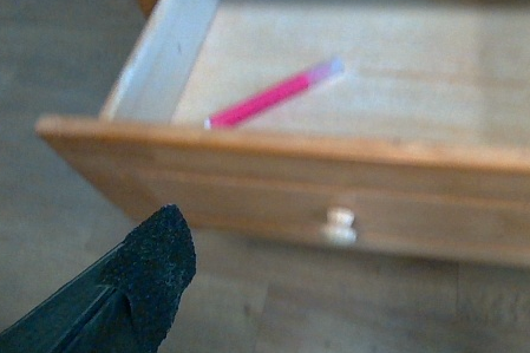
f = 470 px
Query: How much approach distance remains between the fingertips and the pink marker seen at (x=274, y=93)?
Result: Approximately 29.2 cm.
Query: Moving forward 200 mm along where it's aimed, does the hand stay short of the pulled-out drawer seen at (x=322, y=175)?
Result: nope
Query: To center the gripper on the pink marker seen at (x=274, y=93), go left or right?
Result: Left!
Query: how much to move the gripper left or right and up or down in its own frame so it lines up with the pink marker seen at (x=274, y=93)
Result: 5.2 cm to the left; 12.1 cm down.
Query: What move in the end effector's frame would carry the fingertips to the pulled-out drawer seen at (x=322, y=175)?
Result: 0.9 cm to the left; 9.6 cm down; 14.2 cm forward.
